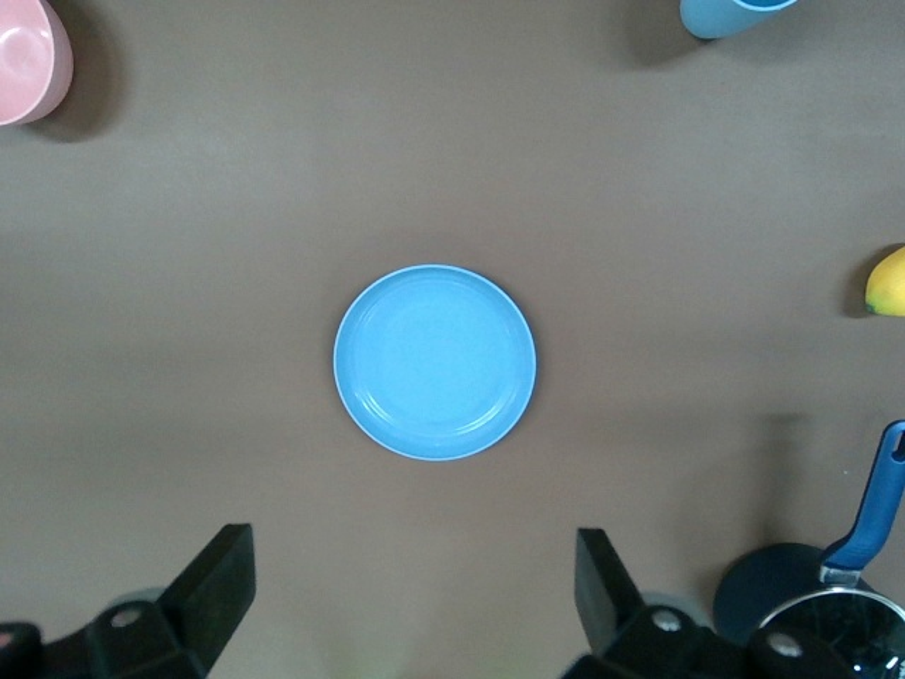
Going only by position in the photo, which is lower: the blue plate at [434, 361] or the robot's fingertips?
The robot's fingertips.
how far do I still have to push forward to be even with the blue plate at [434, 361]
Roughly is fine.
39 cm.
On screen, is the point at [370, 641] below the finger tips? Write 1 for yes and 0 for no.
1.
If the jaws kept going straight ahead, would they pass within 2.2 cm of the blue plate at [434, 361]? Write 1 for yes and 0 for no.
1
